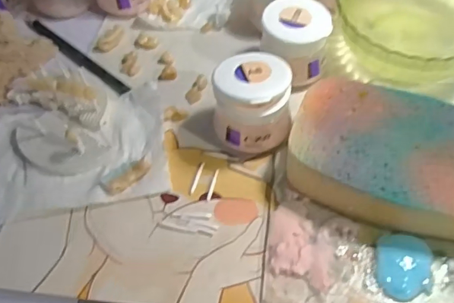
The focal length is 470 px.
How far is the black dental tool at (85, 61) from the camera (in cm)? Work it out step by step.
Opposite edges: (29, 21), (127, 92)
Actual size across the view ≈ 9.7 cm
Size in pixels = sqrt((127 - 29)^2 + (92 - 21)^2) = 121 px
Depth = focal length * actual size / size in pixels = 470 * 9.7 / 121 = 37.7 cm
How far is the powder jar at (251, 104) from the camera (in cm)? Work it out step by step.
Opposite edges: (251, 51), (251, 156)
Actual size across the view ≈ 7.1 cm
Size in pixels = 156 - 51 = 105 px
Depth = focal length * actual size / size in pixels = 470 * 7.1 / 105 = 31.8 cm
